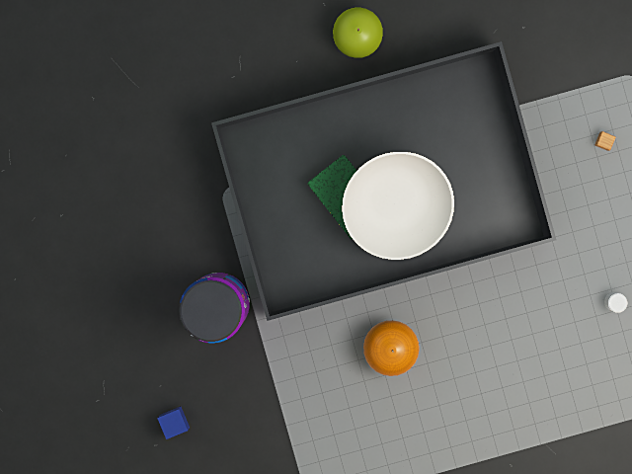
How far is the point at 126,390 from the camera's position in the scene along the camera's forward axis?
203.2cm

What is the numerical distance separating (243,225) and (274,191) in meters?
0.09

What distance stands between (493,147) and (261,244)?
329mm

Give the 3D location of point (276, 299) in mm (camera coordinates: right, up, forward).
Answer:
(-51, -82, 2024)

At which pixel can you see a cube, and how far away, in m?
(173, 423), 2.002 m

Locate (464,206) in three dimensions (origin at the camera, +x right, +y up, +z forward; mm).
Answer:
(195, 39, 2021)

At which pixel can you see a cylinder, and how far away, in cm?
(615, 302), 199.7 cm

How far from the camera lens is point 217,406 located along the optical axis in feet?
6.67

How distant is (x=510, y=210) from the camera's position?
6.629ft

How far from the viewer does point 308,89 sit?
6.635ft

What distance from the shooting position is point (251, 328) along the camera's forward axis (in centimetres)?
202.9

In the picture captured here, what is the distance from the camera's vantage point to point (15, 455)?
6.673 feet

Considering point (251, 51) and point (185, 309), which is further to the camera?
point (251, 51)

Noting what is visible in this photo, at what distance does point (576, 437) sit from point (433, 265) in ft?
0.97

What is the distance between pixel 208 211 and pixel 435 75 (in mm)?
347

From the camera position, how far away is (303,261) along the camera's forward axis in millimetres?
2023

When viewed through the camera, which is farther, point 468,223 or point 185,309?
point 468,223

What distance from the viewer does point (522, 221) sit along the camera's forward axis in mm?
2021
